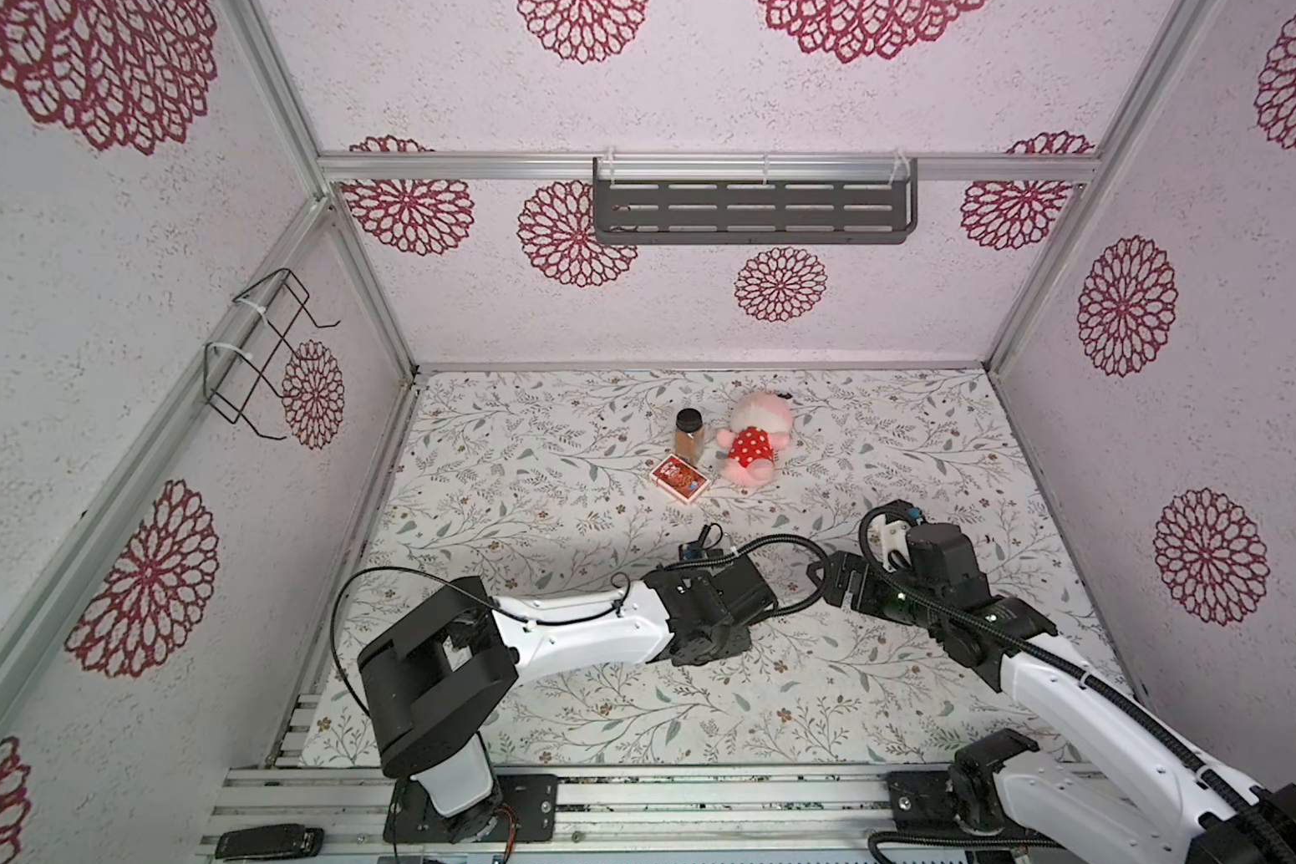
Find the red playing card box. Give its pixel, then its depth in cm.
(685, 482), 104.6 cm
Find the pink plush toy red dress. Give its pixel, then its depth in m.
(761, 424), 1.066 m
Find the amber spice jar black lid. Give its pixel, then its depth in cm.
(688, 430), 102.6 cm
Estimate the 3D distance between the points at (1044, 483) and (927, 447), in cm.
22.7
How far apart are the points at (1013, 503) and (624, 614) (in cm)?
77.8
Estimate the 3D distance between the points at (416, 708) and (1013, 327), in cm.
118.2
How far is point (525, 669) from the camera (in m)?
0.47
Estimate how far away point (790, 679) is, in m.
0.85
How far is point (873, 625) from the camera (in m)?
0.90
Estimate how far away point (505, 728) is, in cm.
81.9
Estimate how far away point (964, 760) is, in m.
0.69
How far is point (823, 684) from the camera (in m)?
0.85
